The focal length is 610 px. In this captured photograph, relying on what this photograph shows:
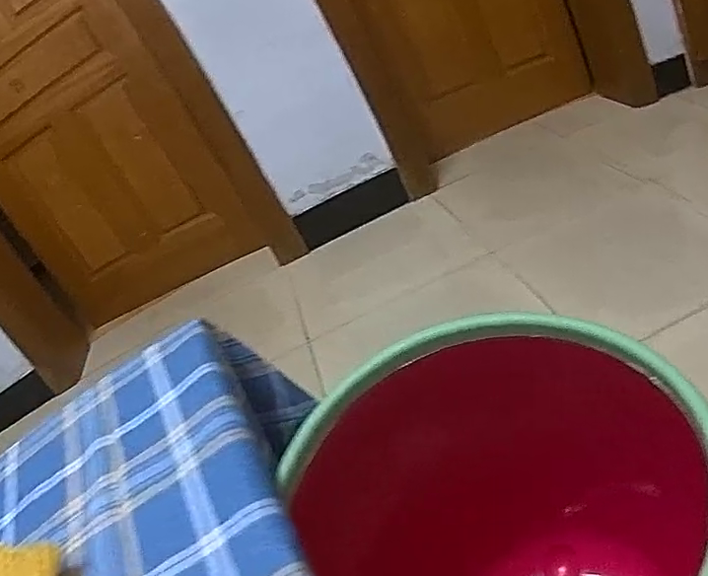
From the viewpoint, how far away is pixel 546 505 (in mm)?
418

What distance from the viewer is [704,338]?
96.7 cm

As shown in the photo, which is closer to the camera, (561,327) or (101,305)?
(561,327)

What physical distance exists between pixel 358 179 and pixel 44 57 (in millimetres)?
1088

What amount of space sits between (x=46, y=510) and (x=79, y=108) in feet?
5.774

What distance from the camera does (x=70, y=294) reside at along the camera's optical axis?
82.60 inches

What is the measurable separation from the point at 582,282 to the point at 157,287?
1473mm

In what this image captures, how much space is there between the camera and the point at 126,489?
33.2 cm

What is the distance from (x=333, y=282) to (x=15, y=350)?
1.102 meters

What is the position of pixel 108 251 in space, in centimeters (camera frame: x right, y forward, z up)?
(-86.3, 204.9, 16.2)

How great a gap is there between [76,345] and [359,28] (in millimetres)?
1427

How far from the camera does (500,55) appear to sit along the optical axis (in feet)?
6.568

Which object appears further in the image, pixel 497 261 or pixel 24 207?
pixel 24 207

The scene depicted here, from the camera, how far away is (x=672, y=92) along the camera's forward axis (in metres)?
1.910

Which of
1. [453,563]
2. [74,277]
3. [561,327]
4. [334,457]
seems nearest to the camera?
[561,327]

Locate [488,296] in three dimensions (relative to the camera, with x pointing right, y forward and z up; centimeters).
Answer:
(29.8, 132.9, -1.2)

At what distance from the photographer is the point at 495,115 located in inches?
82.04

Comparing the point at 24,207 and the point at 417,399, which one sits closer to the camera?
the point at 417,399

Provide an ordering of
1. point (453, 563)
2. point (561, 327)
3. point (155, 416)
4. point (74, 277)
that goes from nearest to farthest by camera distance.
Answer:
point (561, 327) < point (155, 416) < point (453, 563) < point (74, 277)

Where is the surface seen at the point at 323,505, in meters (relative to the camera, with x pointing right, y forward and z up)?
(-0.017, 0.342, -0.128)

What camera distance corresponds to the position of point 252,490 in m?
0.286

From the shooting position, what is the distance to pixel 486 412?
0.373m

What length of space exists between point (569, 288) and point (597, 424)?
0.950m
